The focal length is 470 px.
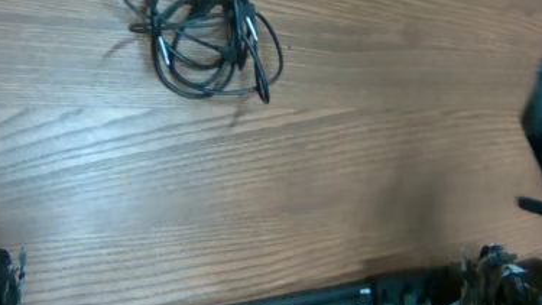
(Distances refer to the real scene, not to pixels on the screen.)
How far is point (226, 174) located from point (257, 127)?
65 millimetres

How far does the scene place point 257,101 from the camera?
1.748ft

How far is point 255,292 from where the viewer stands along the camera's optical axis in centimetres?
51.3

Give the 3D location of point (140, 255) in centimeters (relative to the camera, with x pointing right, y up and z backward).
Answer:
(-12.7, -9.9, -46.2)

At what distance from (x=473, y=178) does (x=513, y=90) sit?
17.2 centimetres

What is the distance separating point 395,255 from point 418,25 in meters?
0.315

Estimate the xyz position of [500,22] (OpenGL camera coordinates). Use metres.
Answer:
(0.361, 0.205, -0.738)

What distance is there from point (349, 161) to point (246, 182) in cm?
13.9

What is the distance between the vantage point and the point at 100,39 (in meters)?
0.457

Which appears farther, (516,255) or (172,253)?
(516,255)

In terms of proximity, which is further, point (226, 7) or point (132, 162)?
point (226, 7)

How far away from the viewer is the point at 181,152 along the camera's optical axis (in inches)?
19.21

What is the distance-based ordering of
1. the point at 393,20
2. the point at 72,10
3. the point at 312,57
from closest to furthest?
the point at 72,10
the point at 312,57
the point at 393,20

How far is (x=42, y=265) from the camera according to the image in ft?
1.383

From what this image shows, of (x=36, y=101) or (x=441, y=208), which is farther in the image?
(x=441, y=208)

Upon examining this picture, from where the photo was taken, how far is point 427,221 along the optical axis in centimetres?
63.0

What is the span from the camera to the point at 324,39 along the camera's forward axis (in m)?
0.582

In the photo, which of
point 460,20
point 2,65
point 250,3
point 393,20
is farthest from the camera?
point 460,20

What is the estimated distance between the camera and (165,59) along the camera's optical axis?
485 millimetres

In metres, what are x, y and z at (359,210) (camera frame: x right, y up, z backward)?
(0.106, -0.069, -0.584)

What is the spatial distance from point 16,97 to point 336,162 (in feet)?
1.164

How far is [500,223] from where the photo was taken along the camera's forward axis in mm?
693

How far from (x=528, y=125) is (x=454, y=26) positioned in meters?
0.326
